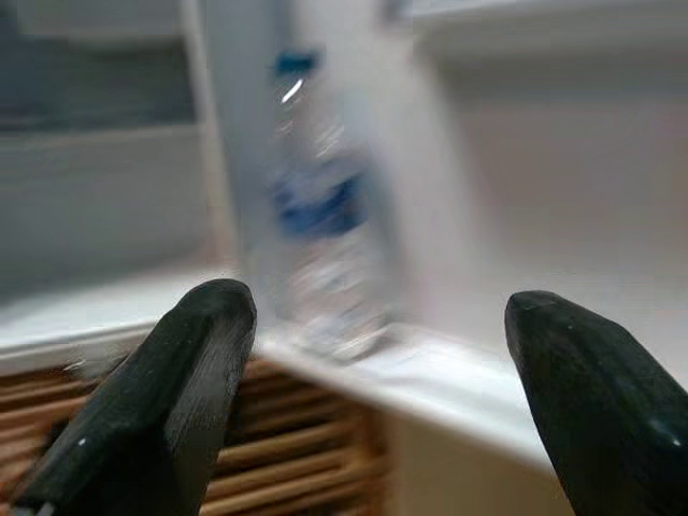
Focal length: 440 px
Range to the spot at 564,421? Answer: Approx. 3.0 in.
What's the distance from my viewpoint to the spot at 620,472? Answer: Approx. 2.4 in.
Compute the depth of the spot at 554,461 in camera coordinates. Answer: Approx. 3.1 in.
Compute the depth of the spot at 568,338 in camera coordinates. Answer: Approx. 2.9 in.
